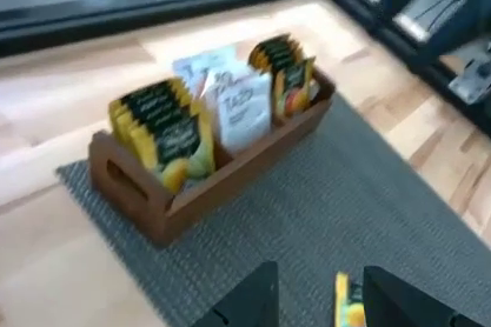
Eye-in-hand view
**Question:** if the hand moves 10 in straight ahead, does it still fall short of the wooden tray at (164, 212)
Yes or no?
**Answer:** no

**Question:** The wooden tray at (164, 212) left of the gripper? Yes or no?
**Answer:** yes

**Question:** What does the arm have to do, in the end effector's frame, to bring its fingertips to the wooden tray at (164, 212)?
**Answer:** 3.9 in to the left, 1.3 in down, 5.9 in forward

